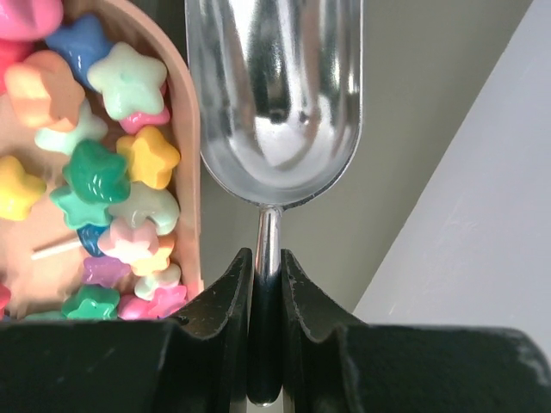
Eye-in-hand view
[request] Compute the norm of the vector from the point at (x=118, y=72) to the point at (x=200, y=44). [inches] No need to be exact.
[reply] Approx. 1 inch
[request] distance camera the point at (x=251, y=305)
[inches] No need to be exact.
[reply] Approx. 4 inches
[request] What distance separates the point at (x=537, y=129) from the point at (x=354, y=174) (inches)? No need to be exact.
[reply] Approx. 6 inches
